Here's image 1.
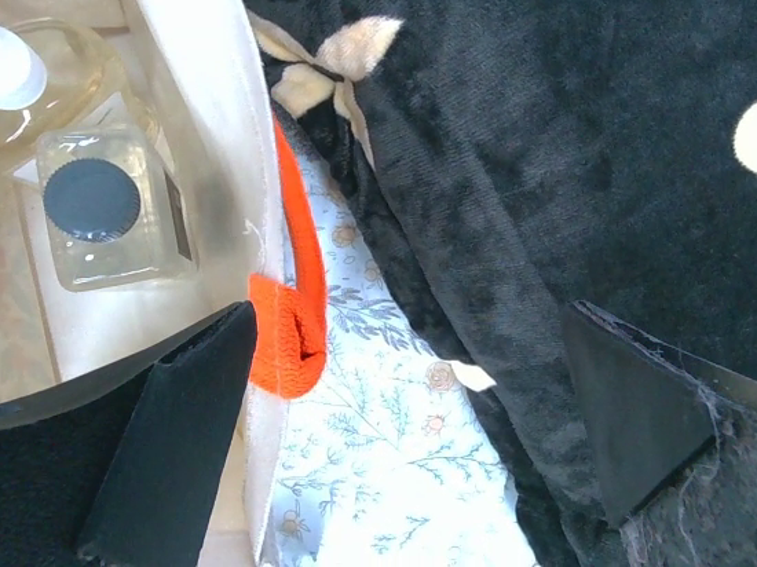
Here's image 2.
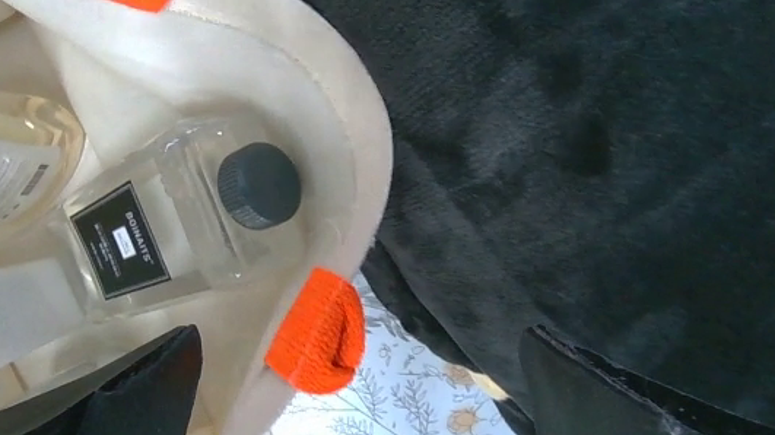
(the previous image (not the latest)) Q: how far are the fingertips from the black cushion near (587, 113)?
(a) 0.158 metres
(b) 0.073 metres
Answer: (a)
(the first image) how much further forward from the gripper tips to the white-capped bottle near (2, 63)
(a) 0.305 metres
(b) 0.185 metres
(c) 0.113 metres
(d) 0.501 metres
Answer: (c)
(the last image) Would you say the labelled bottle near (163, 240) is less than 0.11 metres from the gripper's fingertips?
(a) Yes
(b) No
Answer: (b)
